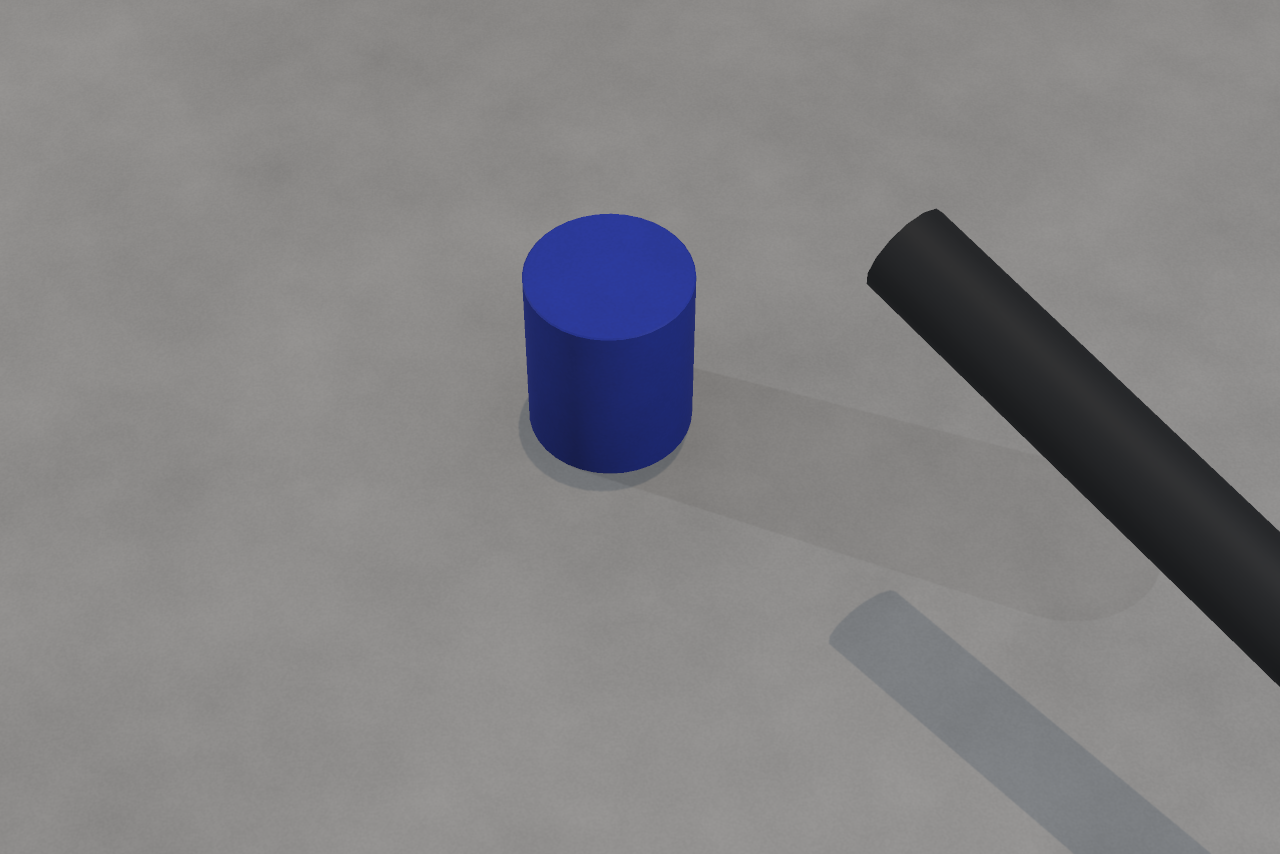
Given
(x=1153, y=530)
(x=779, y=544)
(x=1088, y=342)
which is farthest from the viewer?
(x=1088, y=342)

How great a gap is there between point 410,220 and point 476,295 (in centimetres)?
3.5

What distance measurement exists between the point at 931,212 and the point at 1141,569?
140 millimetres

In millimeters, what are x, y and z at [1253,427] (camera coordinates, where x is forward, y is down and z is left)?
(602, 0, -161)

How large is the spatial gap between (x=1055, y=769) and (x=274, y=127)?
0.299 m

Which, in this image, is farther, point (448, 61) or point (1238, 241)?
point (448, 61)

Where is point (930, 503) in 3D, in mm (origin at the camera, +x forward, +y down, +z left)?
(586, 20, -74)

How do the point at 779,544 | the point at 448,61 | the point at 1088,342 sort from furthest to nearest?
1. the point at 448,61
2. the point at 1088,342
3. the point at 779,544

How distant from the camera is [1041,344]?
46.2 centimetres

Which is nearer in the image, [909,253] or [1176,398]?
[909,253]

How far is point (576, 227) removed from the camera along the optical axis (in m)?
0.576

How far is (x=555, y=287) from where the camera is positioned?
1.845 ft

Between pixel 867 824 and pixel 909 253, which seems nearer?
pixel 909 253

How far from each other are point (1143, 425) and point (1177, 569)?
2.9 cm

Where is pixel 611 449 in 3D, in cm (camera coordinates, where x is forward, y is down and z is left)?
(58.4, 0.6, 0.7)

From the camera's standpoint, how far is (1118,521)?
17.98 inches

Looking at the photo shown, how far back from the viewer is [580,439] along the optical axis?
1.912 feet

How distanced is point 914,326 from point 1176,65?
0.838 ft

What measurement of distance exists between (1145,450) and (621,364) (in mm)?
151

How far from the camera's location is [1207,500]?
447mm

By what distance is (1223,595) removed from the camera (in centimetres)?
44.4

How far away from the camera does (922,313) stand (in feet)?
1.549

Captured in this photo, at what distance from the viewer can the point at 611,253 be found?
1.869 feet
